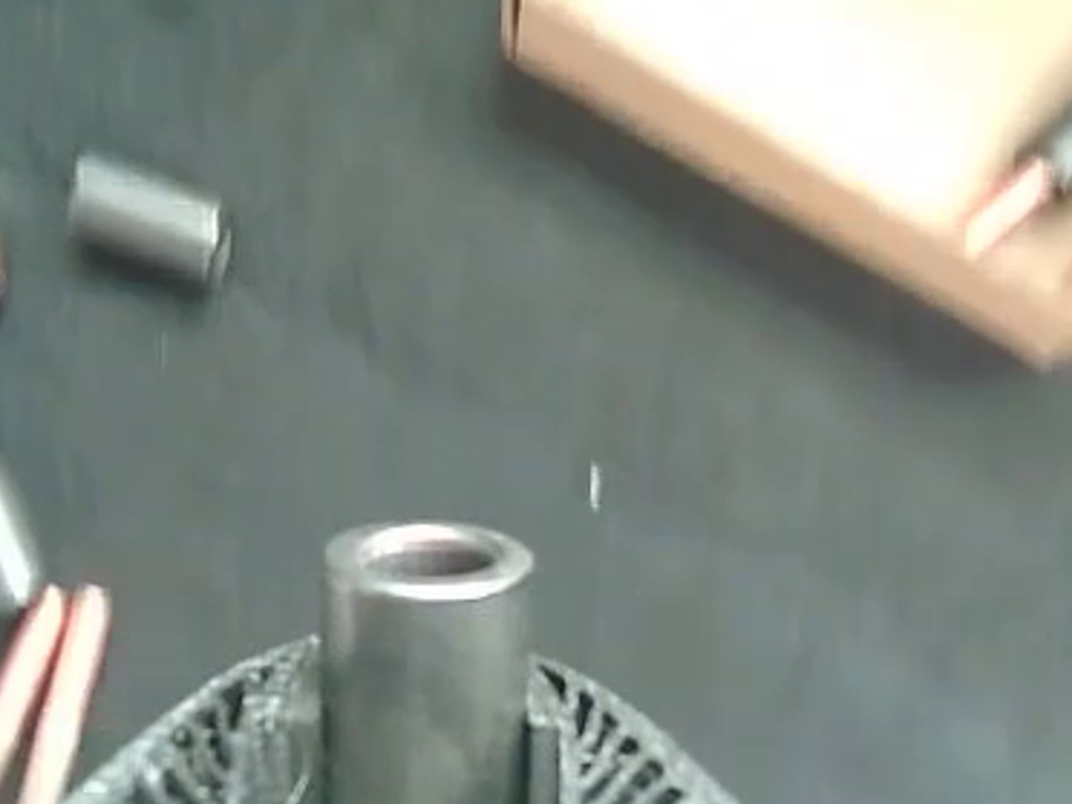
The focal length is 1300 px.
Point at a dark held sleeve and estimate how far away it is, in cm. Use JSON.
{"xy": [427, 736], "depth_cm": 11.9}
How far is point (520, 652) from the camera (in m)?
0.12
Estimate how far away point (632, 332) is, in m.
0.31
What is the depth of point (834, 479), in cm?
31.0
